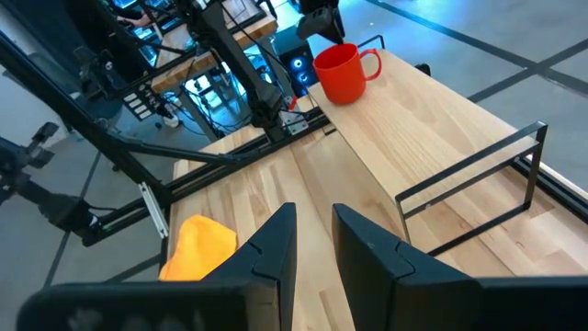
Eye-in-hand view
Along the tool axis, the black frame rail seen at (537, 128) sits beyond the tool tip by 25.9 cm.
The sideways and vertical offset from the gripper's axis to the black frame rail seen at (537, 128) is 28.9 cm right and 3.0 cm down.
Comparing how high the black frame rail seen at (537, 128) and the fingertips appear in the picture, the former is higher.
